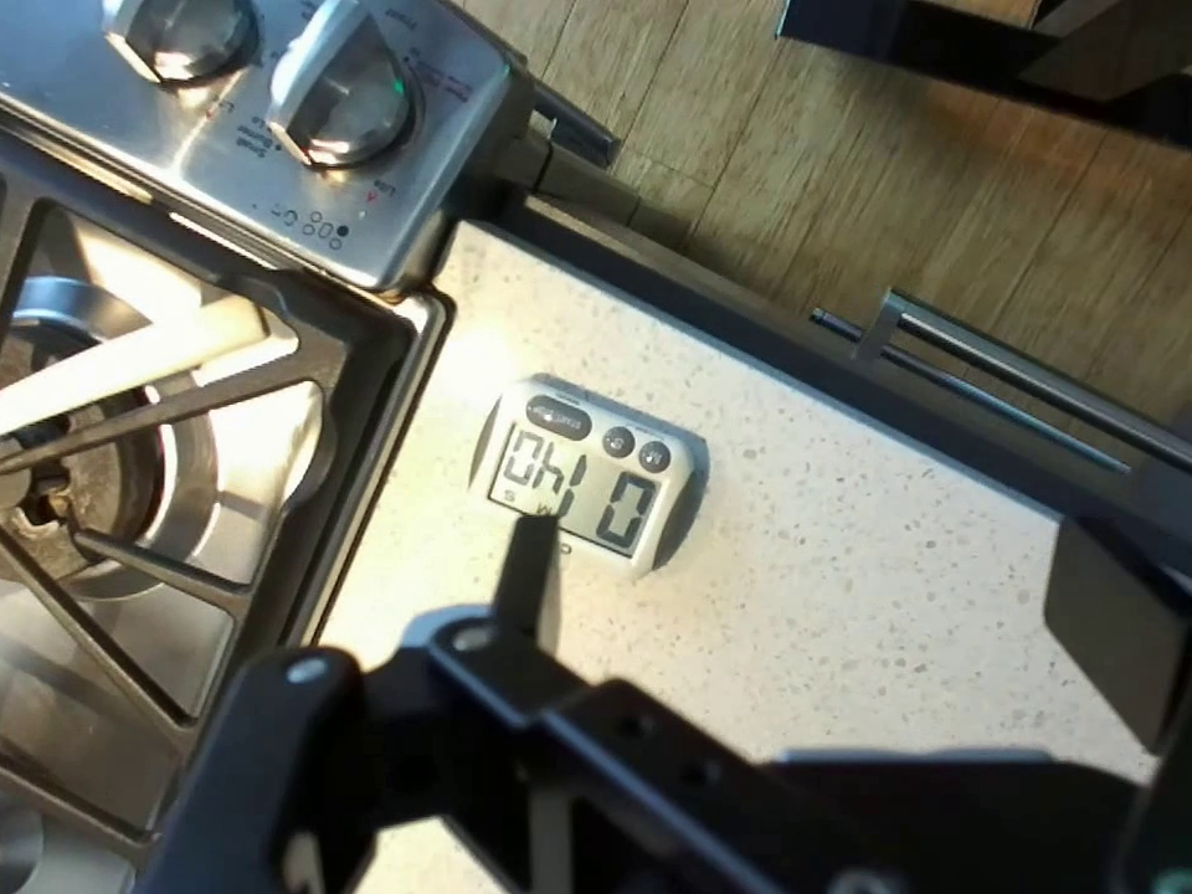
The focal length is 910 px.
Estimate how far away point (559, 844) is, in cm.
9.8
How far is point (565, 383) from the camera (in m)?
0.362
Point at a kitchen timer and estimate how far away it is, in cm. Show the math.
Position in the image: (587, 478)
Opposite edges: (487, 420), (677, 512)
Size in the image = √((677 − 487)² + (512 − 420)²) = 211 px
Physical size ≈ 8.1 cm
Distance = focal length × physical size ÷ size in the image = 910 × 8.1 ÷ 211 = 34.9 cm
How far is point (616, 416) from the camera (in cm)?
34.9
